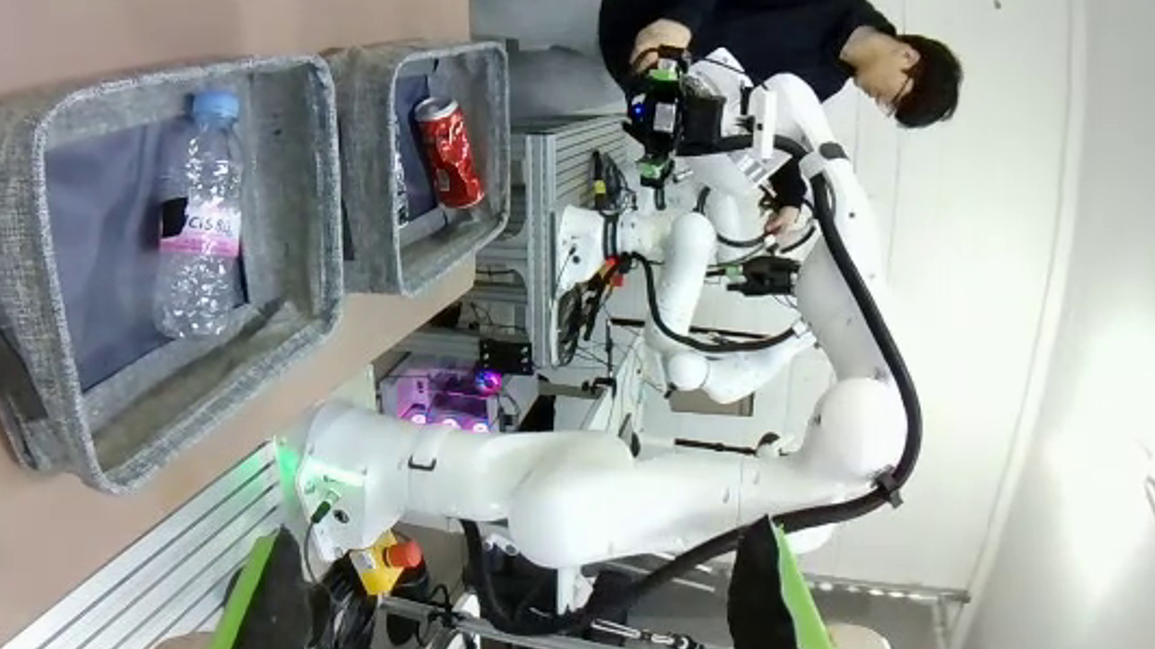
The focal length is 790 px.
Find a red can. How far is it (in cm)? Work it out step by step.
Position in the image: (459, 187)
Opposite edges: (434, 97), (464, 206)
Size in the image = sqrt((464 - 434)^2 + (206 - 97)^2) = 113 px
Real size: about 13.2 cm
Distance = focal length * real size / size in the image = 790 * 13.2 / 113 = 92.3 cm
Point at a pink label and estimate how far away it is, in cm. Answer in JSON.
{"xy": [209, 233], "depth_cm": 49.9}
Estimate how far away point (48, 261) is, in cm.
33.3
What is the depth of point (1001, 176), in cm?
280.9
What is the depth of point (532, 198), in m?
1.915
